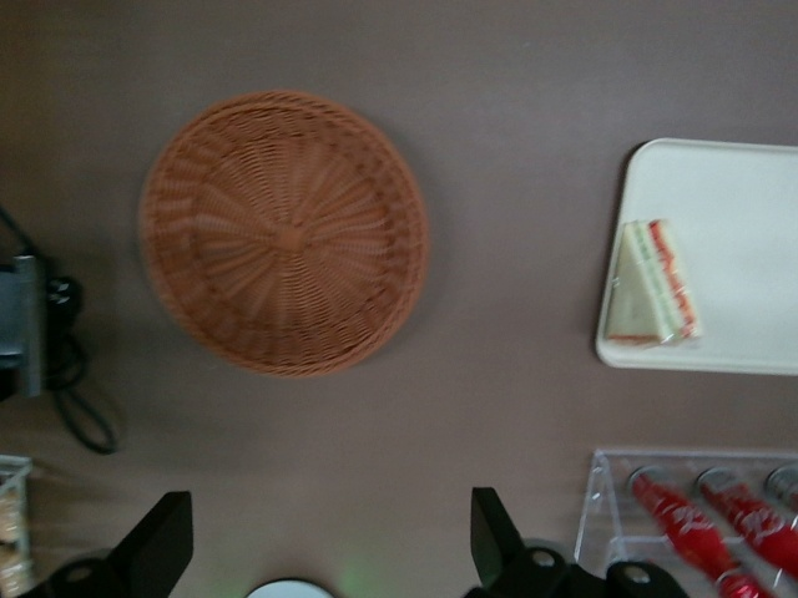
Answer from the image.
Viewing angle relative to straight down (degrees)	15
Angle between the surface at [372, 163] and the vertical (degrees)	32
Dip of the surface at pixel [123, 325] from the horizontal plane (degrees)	0
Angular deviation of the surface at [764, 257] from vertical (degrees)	89
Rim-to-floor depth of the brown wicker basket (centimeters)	5
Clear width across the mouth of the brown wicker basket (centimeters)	27
